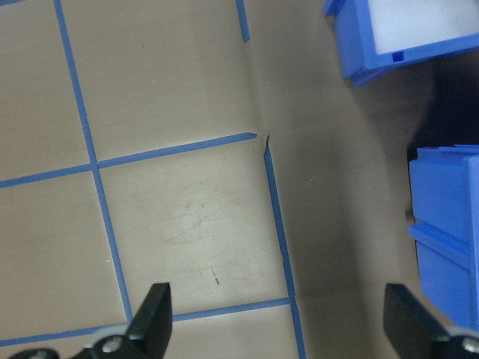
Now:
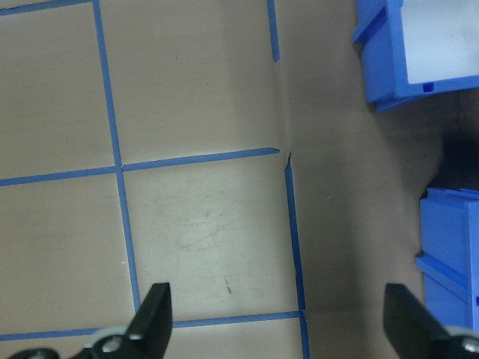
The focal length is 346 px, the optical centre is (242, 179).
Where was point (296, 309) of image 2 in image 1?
[286, 295]
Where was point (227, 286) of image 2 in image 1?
[215, 277]
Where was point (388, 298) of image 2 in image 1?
on the gripper
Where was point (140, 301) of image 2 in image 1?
[131, 299]
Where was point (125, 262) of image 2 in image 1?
[110, 260]
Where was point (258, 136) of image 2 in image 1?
[234, 122]
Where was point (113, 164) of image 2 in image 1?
[88, 161]
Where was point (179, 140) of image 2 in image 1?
[153, 132]
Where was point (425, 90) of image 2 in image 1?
[395, 59]
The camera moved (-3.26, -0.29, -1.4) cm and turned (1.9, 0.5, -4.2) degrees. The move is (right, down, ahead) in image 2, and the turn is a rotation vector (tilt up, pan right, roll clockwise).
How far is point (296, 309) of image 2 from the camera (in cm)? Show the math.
Match in image 1: (286, 295)
Lens distortion: small
With the camera's turn undone = (286, 295) rotated by (-1.9, -0.5, 4.2) degrees = (274, 311)
Disparity in x = 274 - 296 = -22 px
Pixels from centre = 274 - 242 = 32 px
Depth = (focal length × move right - pixels from centre × move ahead) / disparity = (346 × (-3.26) - 32 × (-1.4)) / (-22) = (-1127.96 - (-44.8)) / (-22) = -1083.16 / (-22) = 49.2 cm
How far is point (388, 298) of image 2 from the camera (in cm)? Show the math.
Match in image 1: it moves with the camera, so can't triangulate
Depth ≈ 13.6 cm
